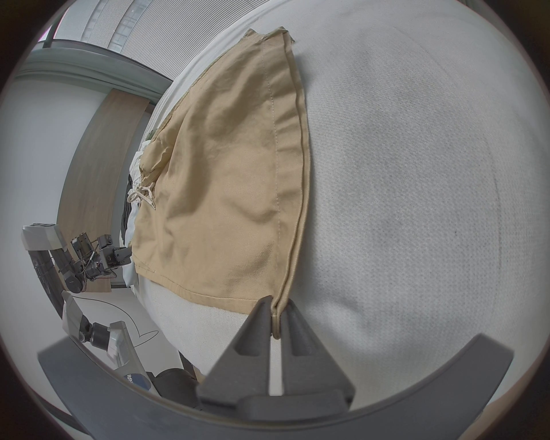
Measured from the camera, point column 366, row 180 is 65 mm away.
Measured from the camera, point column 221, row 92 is 101 mm away.
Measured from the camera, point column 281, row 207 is 88 mm away.
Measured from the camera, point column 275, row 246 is 92 mm away.
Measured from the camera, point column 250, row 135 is 106 mm away.
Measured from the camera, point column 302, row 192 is 79 mm away.
